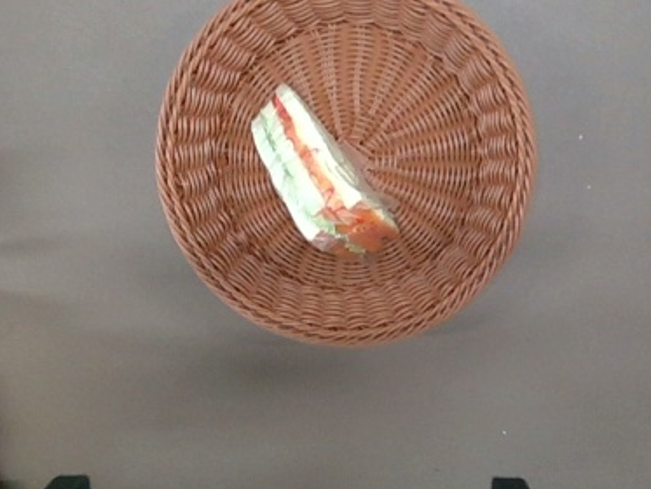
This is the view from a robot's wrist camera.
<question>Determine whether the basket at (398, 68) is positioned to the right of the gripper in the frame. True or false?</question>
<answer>true</answer>
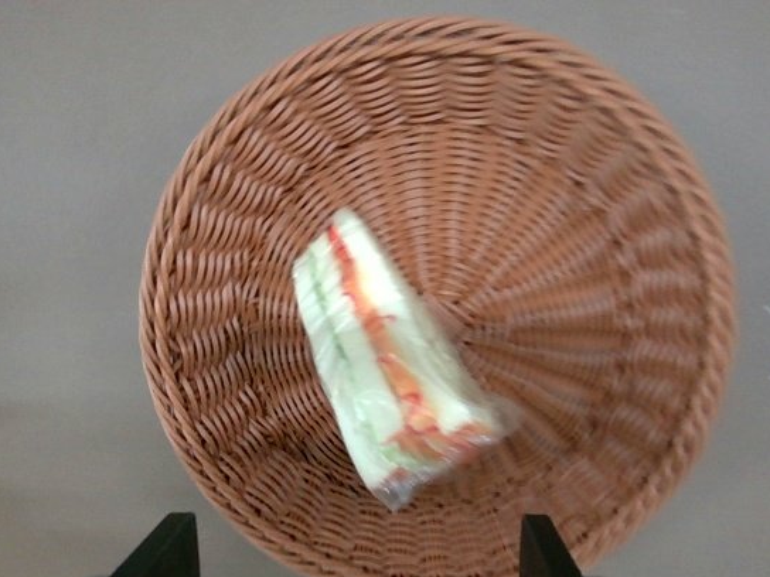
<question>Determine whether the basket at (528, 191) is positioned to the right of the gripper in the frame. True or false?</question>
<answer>true</answer>
